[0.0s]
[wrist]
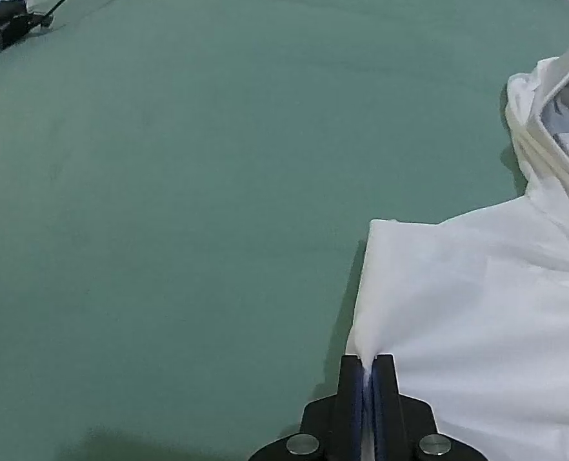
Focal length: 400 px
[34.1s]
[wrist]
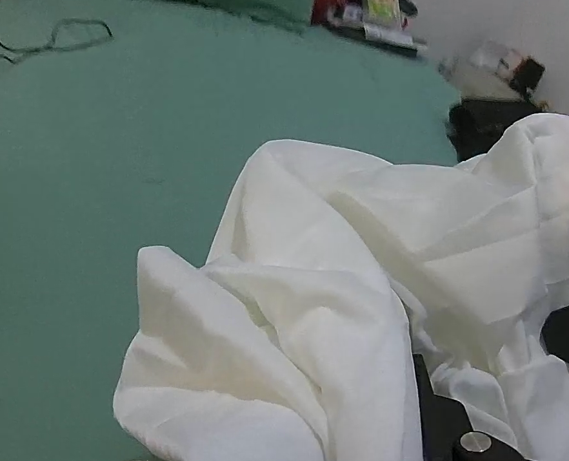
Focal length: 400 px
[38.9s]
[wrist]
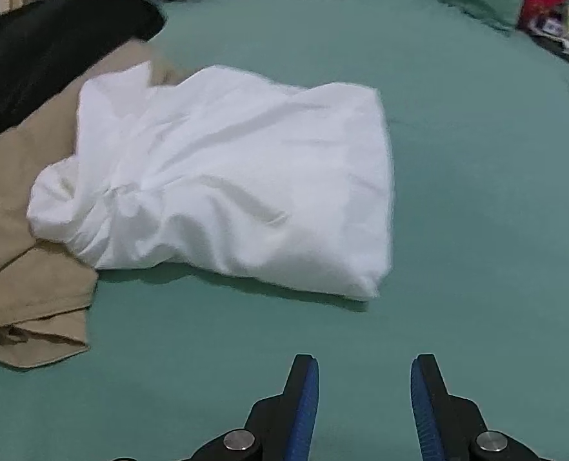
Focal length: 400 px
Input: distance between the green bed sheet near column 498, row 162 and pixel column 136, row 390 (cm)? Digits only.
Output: 43.1
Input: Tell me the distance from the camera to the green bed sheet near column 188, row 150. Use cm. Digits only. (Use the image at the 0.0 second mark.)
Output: 20.3
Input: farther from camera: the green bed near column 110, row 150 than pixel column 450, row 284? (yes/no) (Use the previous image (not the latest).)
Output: Yes
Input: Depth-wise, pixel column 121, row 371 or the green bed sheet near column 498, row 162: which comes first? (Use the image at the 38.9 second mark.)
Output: pixel column 121, row 371
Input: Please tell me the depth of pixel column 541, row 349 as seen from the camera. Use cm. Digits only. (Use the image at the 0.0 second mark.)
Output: 13.1
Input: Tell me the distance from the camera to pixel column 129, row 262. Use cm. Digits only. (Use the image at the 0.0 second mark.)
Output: 16.0
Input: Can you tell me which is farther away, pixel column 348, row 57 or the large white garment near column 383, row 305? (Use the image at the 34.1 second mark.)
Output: pixel column 348, row 57
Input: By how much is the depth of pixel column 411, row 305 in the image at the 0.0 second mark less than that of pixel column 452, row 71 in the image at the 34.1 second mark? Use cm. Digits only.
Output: 189.0
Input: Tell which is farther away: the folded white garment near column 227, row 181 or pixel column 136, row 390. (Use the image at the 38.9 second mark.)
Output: folded white garment near column 227, row 181
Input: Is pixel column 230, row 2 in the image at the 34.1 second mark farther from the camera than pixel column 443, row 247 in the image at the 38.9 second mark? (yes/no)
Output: Yes
